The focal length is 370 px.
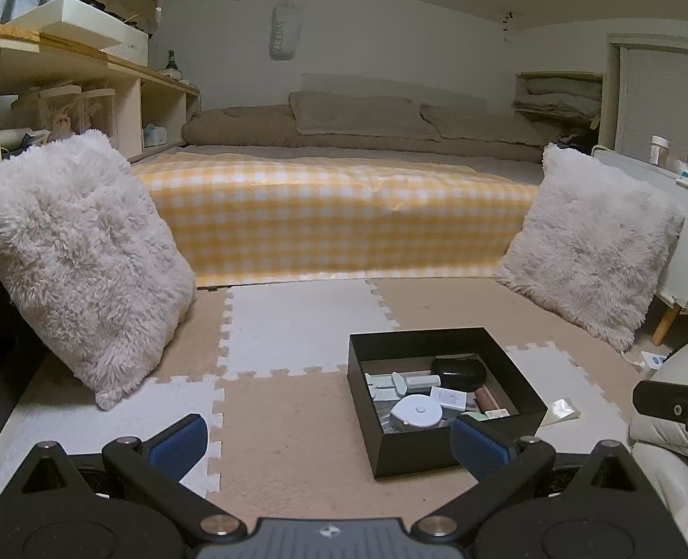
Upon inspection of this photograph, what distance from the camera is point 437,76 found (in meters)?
1.966

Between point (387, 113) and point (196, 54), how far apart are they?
1091 mm

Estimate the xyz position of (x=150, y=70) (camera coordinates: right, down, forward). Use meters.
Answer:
(-0.595, -0.695, 0.927)

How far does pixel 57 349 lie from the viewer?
13.40 inches

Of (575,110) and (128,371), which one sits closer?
(128,371)

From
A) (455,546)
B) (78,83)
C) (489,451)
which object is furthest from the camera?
(78,83)

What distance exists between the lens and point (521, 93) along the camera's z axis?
2.047 m

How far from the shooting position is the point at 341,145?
1.675 m

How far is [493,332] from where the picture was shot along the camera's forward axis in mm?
614

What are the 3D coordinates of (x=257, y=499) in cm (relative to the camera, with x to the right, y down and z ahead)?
(-8.3, 21.0, 30.3)

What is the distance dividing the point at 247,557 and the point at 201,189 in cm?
65.6

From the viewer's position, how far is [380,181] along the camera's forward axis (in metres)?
0.699

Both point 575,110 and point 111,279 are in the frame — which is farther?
point 575,110

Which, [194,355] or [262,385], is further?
[194,355]

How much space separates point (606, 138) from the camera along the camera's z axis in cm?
142.0

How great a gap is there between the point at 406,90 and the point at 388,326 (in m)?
1.854

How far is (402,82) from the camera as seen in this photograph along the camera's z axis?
76.84 inches

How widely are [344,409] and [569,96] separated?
2078mm

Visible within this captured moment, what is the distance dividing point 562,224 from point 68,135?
110.2 centimetres

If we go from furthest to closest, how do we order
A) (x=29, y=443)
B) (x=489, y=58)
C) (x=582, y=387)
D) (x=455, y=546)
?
1. (x=489, y=58)
2. (x=582, y=387)
3. (x=29, y=443)
4. (x=455, y=546)

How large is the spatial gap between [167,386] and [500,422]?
415mm

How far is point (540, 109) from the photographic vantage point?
186.4 centimetres

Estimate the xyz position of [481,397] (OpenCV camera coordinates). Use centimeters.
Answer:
(17.8, 14.6, 43.2)
